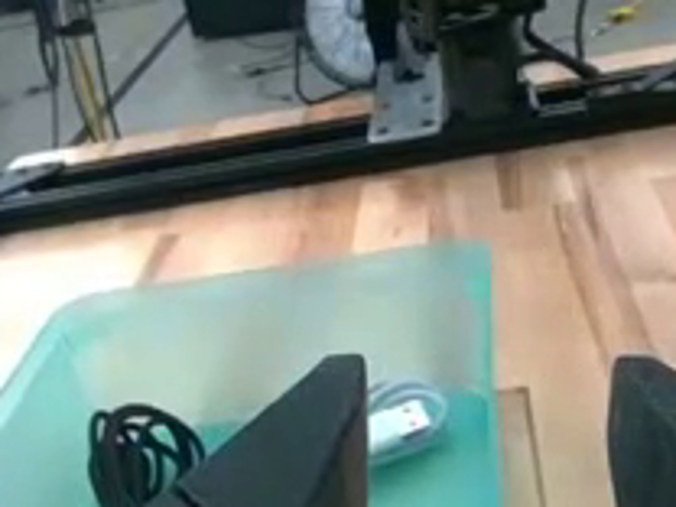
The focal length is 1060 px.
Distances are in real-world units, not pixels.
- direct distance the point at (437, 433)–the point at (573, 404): 2.3 inches
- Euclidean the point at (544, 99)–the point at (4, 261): 14.9 inches
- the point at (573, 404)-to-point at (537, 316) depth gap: 2.7 inches
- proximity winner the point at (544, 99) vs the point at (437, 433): The point at (437, 433)
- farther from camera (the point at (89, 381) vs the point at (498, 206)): The point at (498, 206)
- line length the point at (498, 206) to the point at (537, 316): 5.4 inches
